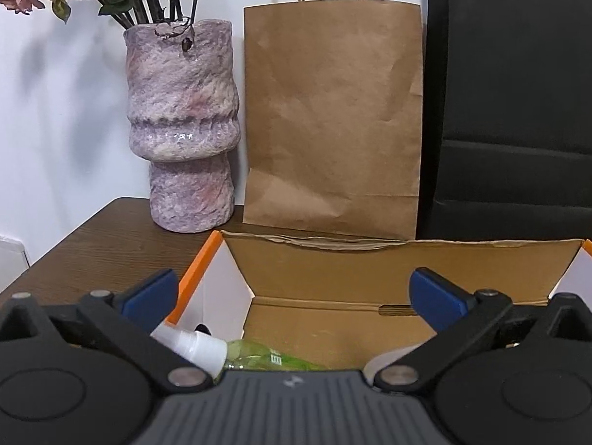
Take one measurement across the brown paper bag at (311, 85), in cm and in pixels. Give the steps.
Real size ≈ 20.5 cm
Endpoints: (245, 85), (422, 86)
Size in the image = √((422 - 245)² + (86 - 85)²) = 177 px
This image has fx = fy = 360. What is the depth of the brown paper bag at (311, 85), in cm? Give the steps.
Distance = focal length × real size / size in the image = 360 × 20.5 / 177 = 41.7 cm
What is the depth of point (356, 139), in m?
0.39
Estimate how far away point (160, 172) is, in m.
0.40
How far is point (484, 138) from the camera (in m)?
0.33
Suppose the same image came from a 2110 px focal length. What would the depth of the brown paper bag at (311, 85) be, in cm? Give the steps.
Distance = focal length × real size / size in the image = 2110 × 20.5 / 177 = 244.4 cm
